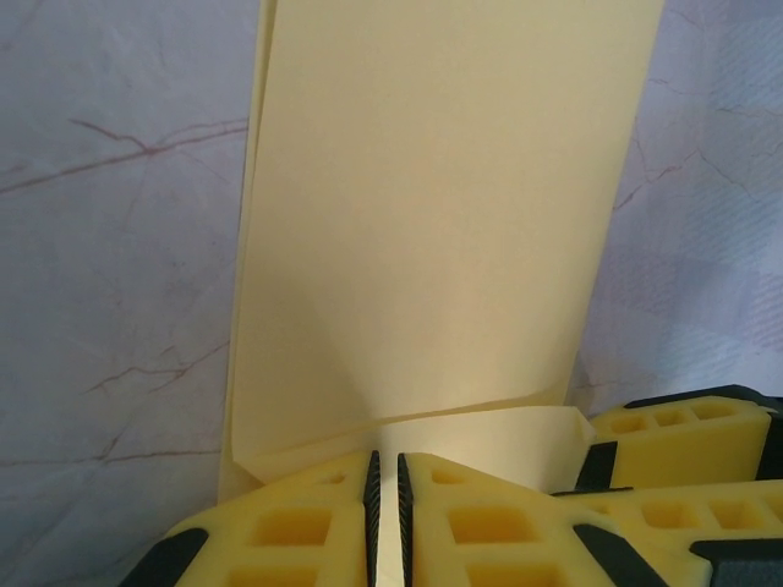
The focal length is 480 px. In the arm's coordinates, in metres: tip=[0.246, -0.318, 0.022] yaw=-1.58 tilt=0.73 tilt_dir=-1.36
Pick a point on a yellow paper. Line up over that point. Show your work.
Yellow paper: pixel (444, 137)
Going straight down, the gripper lands at: (375, 466)
Error right in the image ≈ 0.015 m
Error up in the image ≈ 0.062 m
Image right, in the arm's axes = (cos(yaw), sin(yaw)) = (cos(-1.58), sin(-1.58)) = (-0.009, -1.000)
Image up, in the arm's axes = (-sin(yaw), cos(yaw)) = (1.000, -0.009)
Move = error right × image right + error up × image up = 0.015 × (-0.009, -1.000) + 0.062 × (1.000, -0.009) = (0.062, -0.016) m
Target = tip + move = (0.246, -0.318) + (0.062, -0.016) = (0.308, -0.334) m
Distance to move = √(0.062² + (-0.016)²) = 0.064 m
Lined up before moving (within 0.02 m)? 0.064 ≥ 0.02, so no
